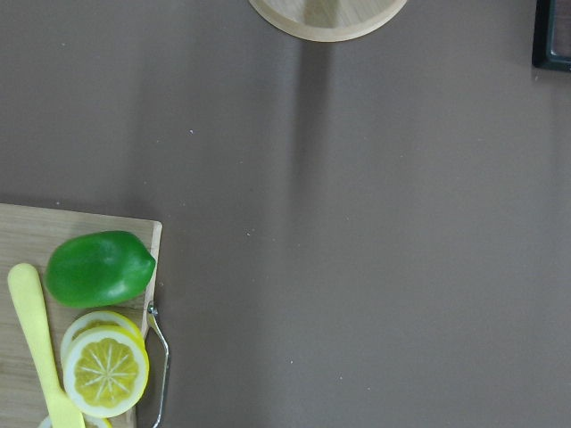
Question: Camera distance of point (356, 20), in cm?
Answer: Looks like 31.6 cm.

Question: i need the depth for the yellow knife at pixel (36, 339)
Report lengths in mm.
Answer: Estimated at 292 mm.

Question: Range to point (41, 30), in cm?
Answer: It's 32.9 cm away.

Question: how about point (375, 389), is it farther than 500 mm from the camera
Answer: No

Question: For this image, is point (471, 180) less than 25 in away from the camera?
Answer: Yes

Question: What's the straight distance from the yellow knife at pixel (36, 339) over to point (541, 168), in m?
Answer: Around 0.399 m, point to point.

